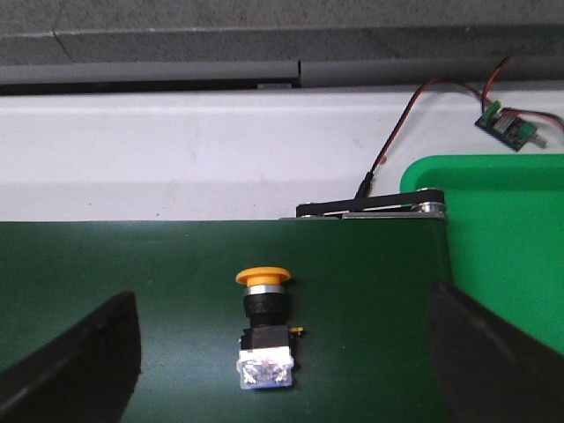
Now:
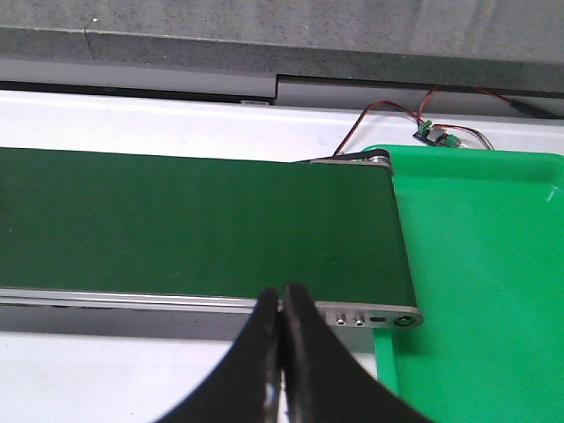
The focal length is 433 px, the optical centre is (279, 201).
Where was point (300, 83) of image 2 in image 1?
[328, 62]
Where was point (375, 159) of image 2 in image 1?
[427, 205]
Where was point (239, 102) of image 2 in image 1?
[255, 87]
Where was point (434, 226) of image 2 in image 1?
[501, 265]
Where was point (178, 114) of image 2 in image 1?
[184, 113]
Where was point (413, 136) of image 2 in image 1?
[476, 124]
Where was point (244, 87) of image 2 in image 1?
[259, 71]
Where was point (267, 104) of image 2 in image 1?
[290, 87]
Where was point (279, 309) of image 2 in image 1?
on the gripper
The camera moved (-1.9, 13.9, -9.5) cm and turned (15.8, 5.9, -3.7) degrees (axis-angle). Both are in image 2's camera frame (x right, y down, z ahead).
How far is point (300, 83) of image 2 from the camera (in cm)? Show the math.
In image 1: (328, 62)
Lens distortion: small
Corrected for the turn = (328, 62) rotated by (-15.8, -5.9, 3.7) degrees = (286, 188)
Disparity in y = 188 - 83 = 105 px
Pixels from centre = 188 - 201 = -13 px
Depth = (focal length × move down - pixels from centre × move ahead) / disparity = (433 × 13.9 - (-13) × (-9.5)) / 105 = (6018.7 - 123.5) / 105 = 5895.2 / 105 = 56.1 cm
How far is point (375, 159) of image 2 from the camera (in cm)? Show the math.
In image 1: (427, 205)
Lens distortion: small
Corrected for the turn = (427, 205) rotated by (-15.8, -5.9, 3.7) degrees = (379, 334)
Disparity in y = 334 - 159 = 175 px
Pixels from centre = 334 - 201 = 133 px
Depth = (focal length × move down - pixels from centre × move ahead) / disparity = (433 × 13.9 - 133 × (-9.5)) / 175 = (6018.7 - (-1263.5)) / 175 = 7282.2 / 175 = 41.6 cm
